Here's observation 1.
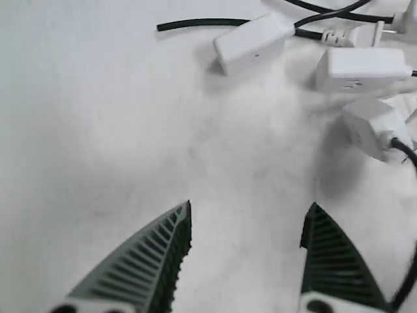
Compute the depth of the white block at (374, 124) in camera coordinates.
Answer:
Around 0.150 metres
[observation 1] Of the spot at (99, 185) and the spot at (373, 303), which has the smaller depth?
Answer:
The spot at (373, 303)
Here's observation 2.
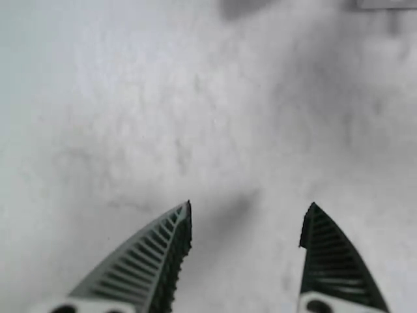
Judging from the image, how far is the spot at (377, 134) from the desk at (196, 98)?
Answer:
Around 0.091 metres
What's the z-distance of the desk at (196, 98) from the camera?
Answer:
Around 0.162 metres
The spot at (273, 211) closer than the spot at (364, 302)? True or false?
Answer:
False
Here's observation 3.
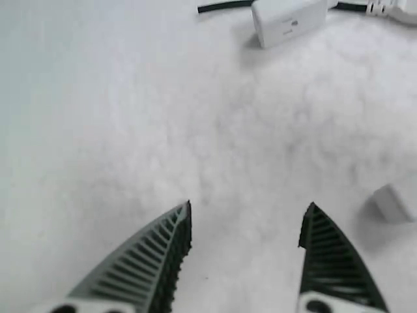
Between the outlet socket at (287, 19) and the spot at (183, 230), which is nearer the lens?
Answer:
The spot at (183, 230)
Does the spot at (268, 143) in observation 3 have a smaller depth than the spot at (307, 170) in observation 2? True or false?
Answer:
False
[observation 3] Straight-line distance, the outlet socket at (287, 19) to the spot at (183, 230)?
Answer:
Around 0.142 metres
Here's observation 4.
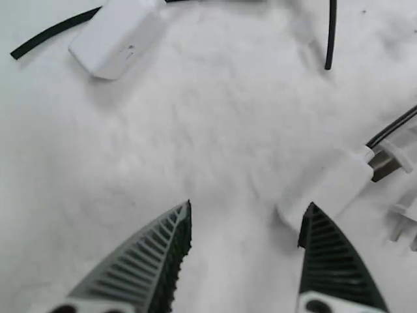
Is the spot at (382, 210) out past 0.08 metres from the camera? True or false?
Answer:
True
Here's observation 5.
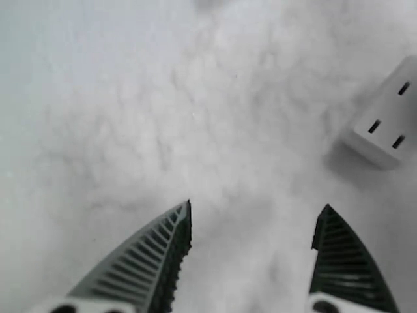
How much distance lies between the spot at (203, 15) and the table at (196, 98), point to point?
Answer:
Around 0.046 metres
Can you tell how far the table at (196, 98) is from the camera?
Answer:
Around 0.157 metres
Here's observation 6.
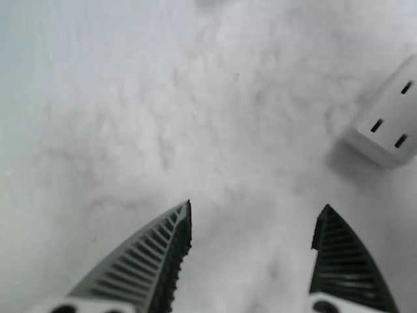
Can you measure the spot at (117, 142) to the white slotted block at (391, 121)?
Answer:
Around 0.131 metres
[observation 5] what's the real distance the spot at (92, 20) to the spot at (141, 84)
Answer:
Around 0.052 metres
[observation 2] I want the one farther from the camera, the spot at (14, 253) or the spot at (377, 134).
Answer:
The spot at (14, 253)
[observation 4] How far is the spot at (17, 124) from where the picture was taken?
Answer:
Around 0.176 metres
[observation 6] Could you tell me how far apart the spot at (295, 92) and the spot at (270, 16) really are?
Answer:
Around 0.042 metres
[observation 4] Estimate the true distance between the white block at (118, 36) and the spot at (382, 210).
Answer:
Around 0.167 metres
